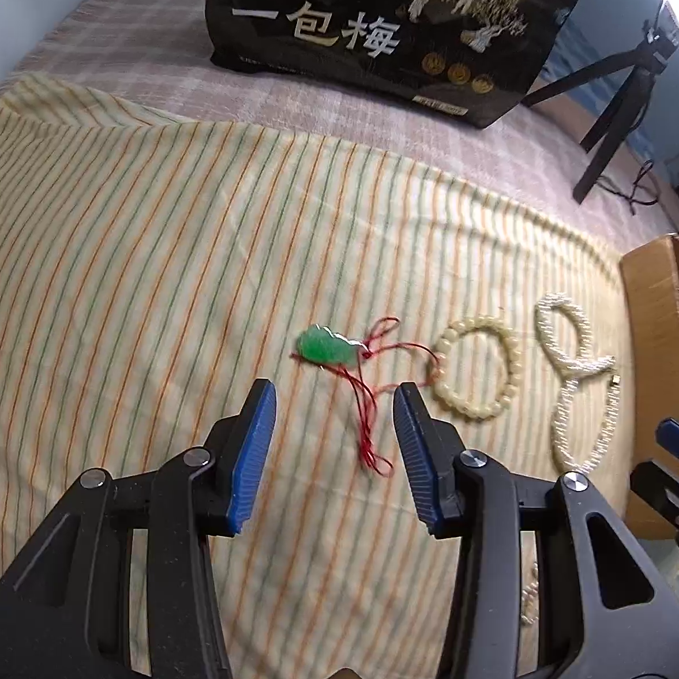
<question>Would taping a card over the left half of the image leave the striped cloth at x=97, y=267 mostly uncovered?
A: no
B: yes</question>
<answer>A</answer>
<question>Panning which way, right or left, would be sensible if you want the striped cloth at x=97, y=267 centred in the shot?
A: left
B: right</question>
<answer>A</answer>
